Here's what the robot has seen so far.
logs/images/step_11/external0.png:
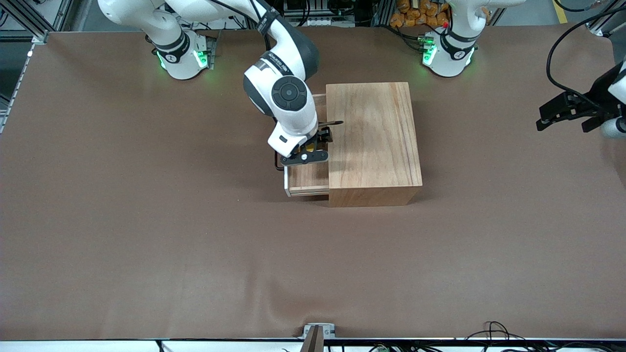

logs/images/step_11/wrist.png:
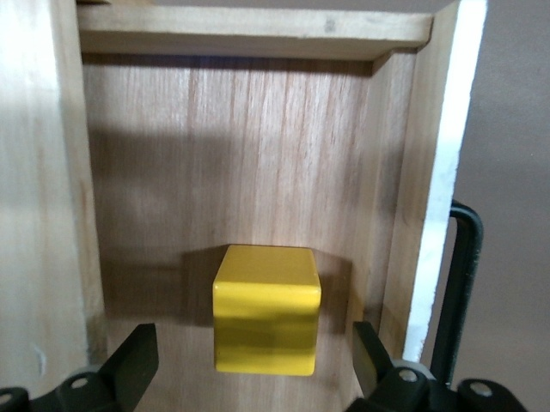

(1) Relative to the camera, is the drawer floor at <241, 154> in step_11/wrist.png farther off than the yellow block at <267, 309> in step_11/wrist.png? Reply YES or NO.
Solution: YES
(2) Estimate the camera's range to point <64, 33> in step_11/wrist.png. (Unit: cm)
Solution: It's about 10.4 cm away.
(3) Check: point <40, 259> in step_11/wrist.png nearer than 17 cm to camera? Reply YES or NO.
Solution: YES
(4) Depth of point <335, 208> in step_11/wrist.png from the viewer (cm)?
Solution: Point <335, 208> in step_11/wrist.png sits about 17.5 cm away.
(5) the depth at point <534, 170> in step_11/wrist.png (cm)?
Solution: Point <534, 170> in step_11/wrist.png sits about 29.8 cm away.
